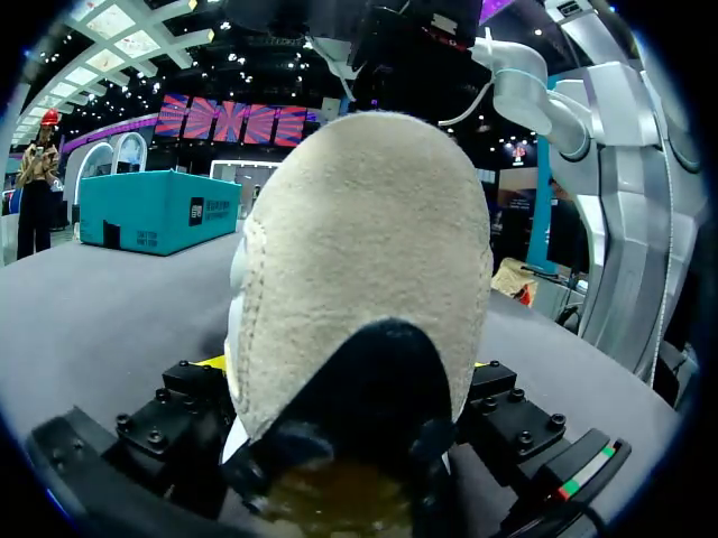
[request] Which of the spot at pixel (502, 214) and the spot at pixel (208, 368) is at the front, depth-wise?
[reply] the spot at pixel (208, 368)
[request] Check which of the spot at pixel (297, 104) and the spot at pixel (507, 138) is farther from the camera.
[reply] the spot at pixel (297, 104)
[request] Check: the spot at pixel (312, 67) nearer than 920 centimetres to camera? Return a boolean.
[reply] true
